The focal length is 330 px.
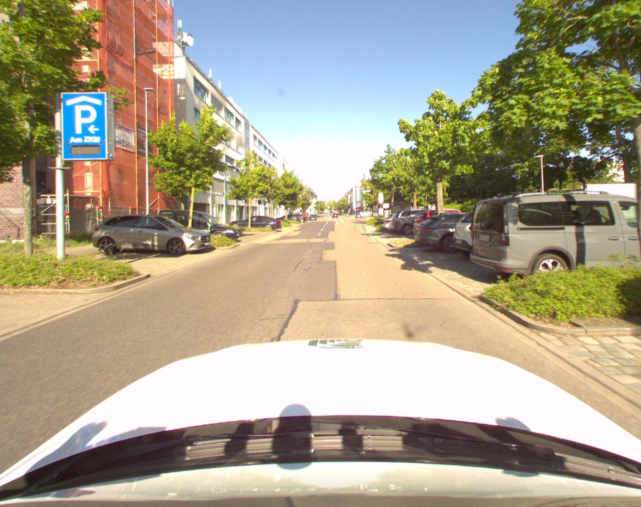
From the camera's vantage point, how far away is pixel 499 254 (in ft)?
21.3

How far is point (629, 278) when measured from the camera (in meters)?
4.90

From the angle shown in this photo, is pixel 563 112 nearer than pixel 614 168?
Yes

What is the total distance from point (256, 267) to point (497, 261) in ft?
19.9

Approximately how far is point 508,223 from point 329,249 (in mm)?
8263

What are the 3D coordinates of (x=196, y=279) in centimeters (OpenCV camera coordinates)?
(-294, 57, 813)

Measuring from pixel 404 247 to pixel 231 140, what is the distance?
9.82 m

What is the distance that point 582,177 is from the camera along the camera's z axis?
1087 inches

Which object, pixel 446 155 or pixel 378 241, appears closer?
pixel 446 155

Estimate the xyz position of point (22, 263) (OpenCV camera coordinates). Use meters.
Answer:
(-6.51, 0.18, 7.56)

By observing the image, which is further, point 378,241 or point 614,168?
point 614,168

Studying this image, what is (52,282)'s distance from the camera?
7.37 meters

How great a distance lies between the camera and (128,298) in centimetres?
662

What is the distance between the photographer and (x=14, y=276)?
23.9ft

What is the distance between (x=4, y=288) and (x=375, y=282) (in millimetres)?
7617

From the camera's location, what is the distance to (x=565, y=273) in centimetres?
502

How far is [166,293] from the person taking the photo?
677 centimetres

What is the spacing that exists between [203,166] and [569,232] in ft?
47.9

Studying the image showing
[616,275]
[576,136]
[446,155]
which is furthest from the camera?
[446,155]

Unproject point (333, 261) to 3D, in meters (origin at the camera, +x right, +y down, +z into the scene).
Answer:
(0.42, 0.21, 10.68)

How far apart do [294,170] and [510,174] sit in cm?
2964

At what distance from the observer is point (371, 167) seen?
37.6m

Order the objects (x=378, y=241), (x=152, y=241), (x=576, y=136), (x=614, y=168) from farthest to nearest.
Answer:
(x=614, y=168), (x=378, y=241), (x=152, y=241), (x=576, y=136)
